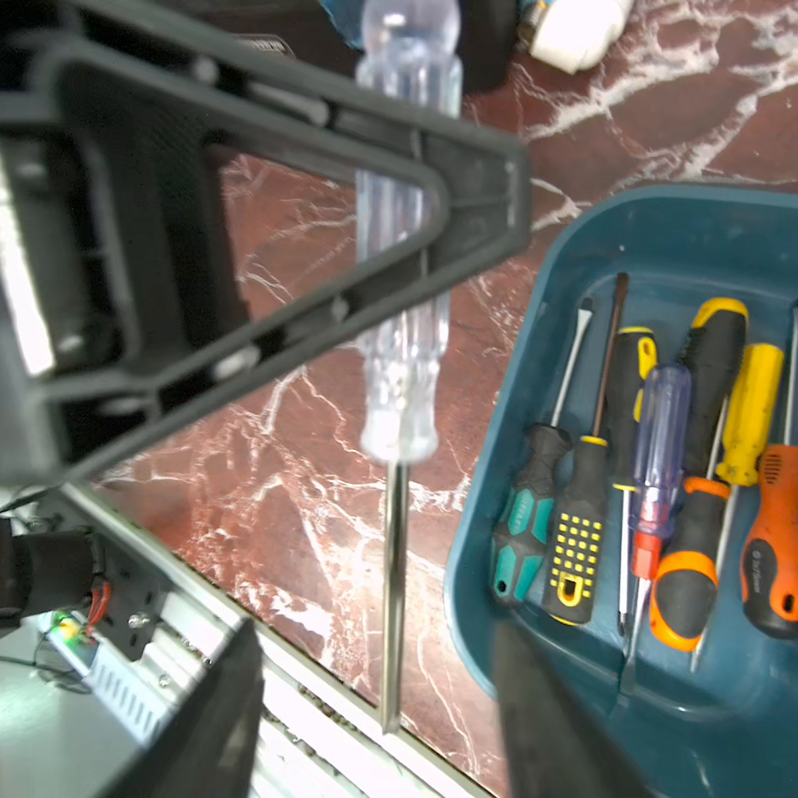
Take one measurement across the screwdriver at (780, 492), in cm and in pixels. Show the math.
Real size ≈ 15.7 cm
Edge pixels: (770, 635), (795, 303)
Apparent size = √((795 - 770)² + (635 - 303)²) = 333 px
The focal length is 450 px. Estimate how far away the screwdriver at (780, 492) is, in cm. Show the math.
Distance = focal length × real size / apparent size = 450 × 15.7 / 333 = 21.2 cm
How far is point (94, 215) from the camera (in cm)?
6.3
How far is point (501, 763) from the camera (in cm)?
26.5
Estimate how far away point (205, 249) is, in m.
0.095
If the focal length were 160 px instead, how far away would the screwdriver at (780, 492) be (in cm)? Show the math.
Distance = focal length × real size / apparent size = 160 × 15.7 / 333 = 7.5 cm
